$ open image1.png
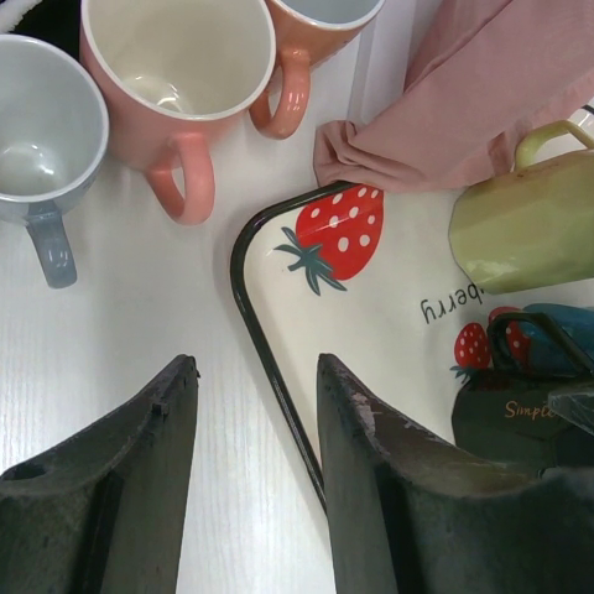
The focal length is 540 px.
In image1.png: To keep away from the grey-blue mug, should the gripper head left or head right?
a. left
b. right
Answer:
b
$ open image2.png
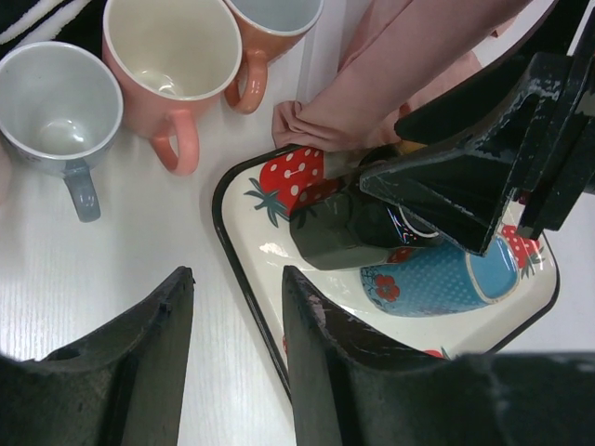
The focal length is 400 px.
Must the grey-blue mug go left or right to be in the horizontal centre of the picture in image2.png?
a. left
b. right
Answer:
b
